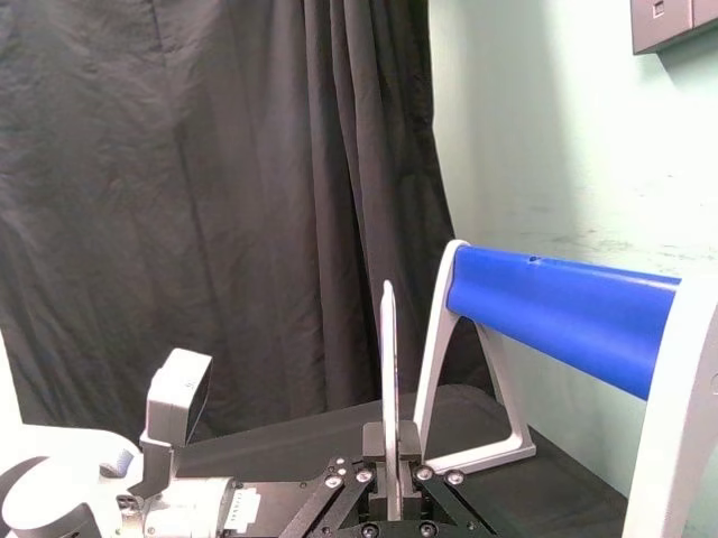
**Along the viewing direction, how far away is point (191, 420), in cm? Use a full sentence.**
Point (191, 420) appears at a camera distance of 24.9 cm.

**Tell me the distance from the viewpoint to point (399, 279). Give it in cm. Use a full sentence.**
Point (399, 279) lies at roughly 91.4 cm from the camera.

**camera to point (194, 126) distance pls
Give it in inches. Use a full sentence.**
The z-distance from the camera to point (194, 126) is 44.5 in.

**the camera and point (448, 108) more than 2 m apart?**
No.

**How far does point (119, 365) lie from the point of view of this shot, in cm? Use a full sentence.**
The range from the camera to point (119, 365) is 126.4 cm.

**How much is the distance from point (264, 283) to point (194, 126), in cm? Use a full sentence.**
A straight line from point (264, 283) to point (194, 126) would be 44.1 cm long.

